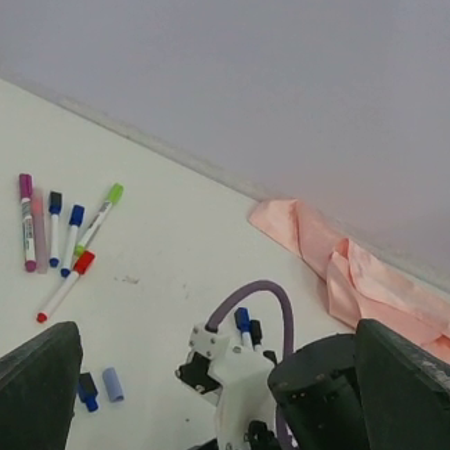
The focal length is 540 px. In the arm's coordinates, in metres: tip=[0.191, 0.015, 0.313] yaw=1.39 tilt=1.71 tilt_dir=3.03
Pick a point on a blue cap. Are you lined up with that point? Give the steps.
Blue cap: at (110, 377)
Spot straight below the gripper: below the picture
Error right in the picture ~ 0.037 m
Error up in the picture ~ 0.197 m
Picture right, in the arm's axes = (cos(yaw), sin(yaw)) = (cos(1.39), sin(1.39)) = (0.180, 0.984)
Picture up, in the arm's axes = (-sin(yaw), cos(yaw)) = (-0.984, 0.180)
Move = error right * picture right + error up * picture up = 0.037 * (0.180, 0.984) + 0.197 * (-0.984, 0.180) = (-0.187, 0.072) m
Target = tip + move = (0.191, 0.015) + (-0.187, 0.072) = (0.004, 0.087) m
Length of the move = sqrt((-0.187)**2 + 0.072**2) = 0.200 m
Lined up (within 0.02 m)? 0.200 >= 0.02, so no
